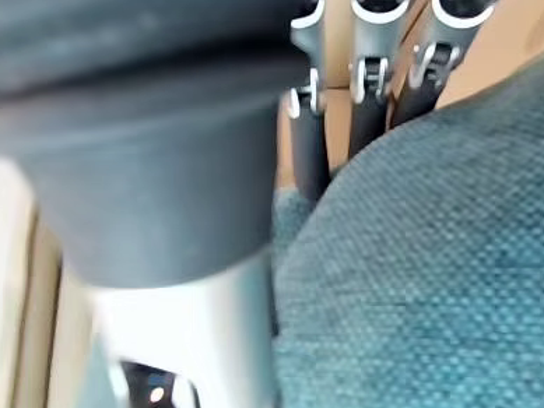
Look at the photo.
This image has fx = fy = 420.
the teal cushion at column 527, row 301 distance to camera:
3.0in
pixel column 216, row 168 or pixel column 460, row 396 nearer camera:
pixel column 216, row 168
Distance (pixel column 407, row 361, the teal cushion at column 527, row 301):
1.0in
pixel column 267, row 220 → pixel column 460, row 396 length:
2.0in
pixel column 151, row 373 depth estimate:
2.6in
